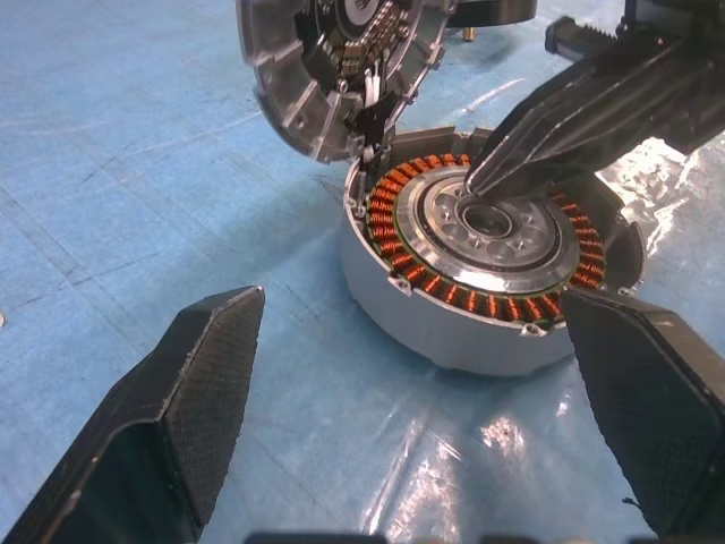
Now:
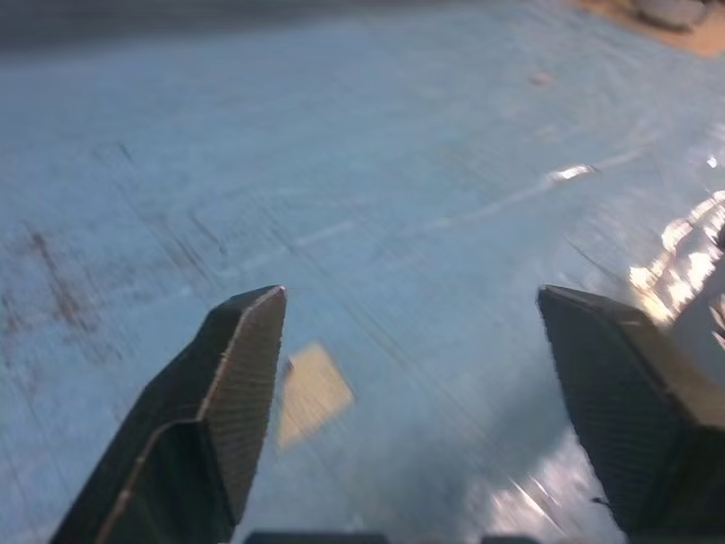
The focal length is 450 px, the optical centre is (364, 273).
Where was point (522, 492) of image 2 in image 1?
hidden
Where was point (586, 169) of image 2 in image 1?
hidden
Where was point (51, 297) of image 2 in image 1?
out of view
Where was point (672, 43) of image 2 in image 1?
out of view
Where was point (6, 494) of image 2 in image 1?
out of view
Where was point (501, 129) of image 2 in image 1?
hidden
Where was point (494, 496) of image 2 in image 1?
hidden
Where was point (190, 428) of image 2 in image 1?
on the gripper
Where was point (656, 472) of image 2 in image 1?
on the gripper
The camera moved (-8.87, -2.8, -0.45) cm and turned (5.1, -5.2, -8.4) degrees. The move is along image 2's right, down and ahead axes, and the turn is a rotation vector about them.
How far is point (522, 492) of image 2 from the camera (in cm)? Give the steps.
Same point in image 1: hidden, so can't triangulate
Depth ~ 13.9 cm
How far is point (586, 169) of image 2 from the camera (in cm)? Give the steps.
Same point in image 1: hidden, so can't triangulate
Depth ~ 28.6 cm
